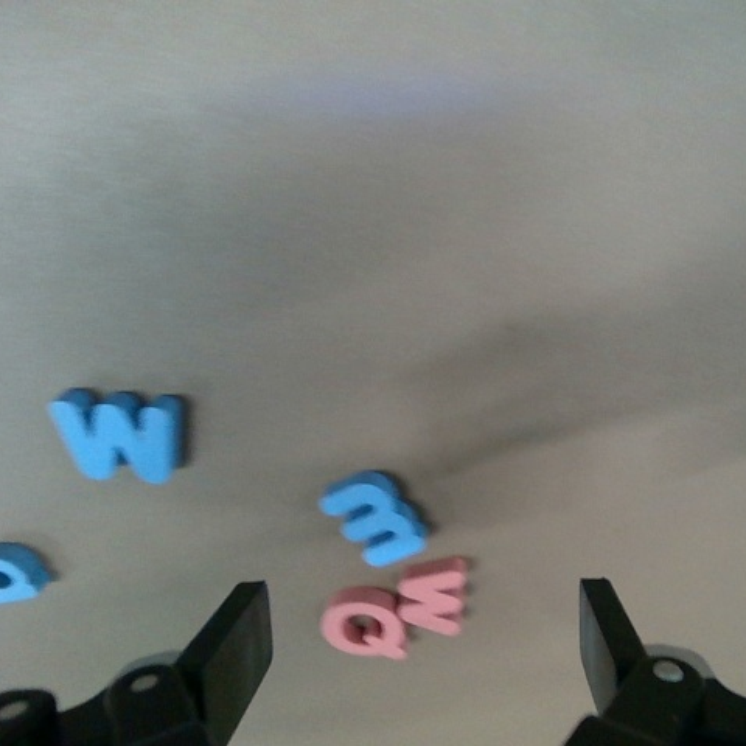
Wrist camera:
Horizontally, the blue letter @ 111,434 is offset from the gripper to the left.
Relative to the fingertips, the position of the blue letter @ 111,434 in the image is higher.
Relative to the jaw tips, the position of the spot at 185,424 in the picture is higher.
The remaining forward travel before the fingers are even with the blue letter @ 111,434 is 4 centimetres.
